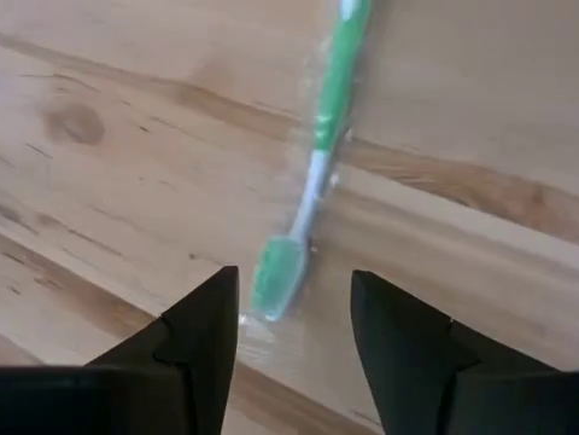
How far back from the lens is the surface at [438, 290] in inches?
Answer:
6 inches
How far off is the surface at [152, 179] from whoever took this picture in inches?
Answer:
7 inches
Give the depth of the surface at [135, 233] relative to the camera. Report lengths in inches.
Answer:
7 inches
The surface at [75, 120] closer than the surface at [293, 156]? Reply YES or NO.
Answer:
NO
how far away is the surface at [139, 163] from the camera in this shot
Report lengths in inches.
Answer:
7 inches
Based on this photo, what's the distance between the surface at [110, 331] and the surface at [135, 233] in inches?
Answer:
2 inches
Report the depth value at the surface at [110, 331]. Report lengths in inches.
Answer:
7 inches
